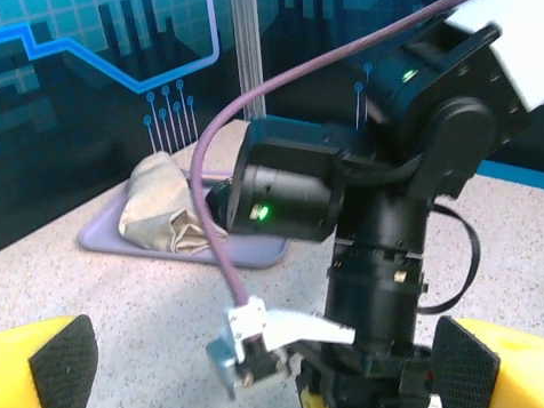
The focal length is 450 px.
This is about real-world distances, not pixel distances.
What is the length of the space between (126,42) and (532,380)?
77.0 centimetres

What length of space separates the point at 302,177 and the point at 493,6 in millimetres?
132

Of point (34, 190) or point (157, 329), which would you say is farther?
point (34, 190)

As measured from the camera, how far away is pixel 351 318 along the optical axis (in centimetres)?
26.6

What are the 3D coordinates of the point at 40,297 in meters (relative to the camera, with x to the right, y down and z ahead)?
(-0.292, 0.118, 0.556)

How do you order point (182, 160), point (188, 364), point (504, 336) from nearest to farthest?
point (504, 336), point (188, 364), point (182, 160)

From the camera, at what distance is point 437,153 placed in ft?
0.73

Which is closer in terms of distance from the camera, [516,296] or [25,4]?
[516,296]

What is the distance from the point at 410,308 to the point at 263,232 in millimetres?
98

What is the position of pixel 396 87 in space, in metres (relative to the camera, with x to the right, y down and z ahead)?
(0.067, -0.063, 0.239)

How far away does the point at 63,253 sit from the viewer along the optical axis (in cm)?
62.8

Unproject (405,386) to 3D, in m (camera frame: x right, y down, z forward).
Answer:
(0.070, 0.097, 0.243)

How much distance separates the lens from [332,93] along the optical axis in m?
0.89

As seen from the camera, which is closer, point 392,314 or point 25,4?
point 392,314

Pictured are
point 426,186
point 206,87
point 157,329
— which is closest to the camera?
point 426,186

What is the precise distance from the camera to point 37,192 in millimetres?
669

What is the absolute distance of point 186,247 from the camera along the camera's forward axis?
600 mm

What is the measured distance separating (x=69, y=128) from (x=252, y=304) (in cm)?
56.8

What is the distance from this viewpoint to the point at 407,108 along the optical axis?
0.22 meters

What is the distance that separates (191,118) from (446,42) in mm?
704

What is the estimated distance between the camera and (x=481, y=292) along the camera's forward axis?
0.51m

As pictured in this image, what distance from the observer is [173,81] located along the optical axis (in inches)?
32.48

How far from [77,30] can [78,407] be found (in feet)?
2.25
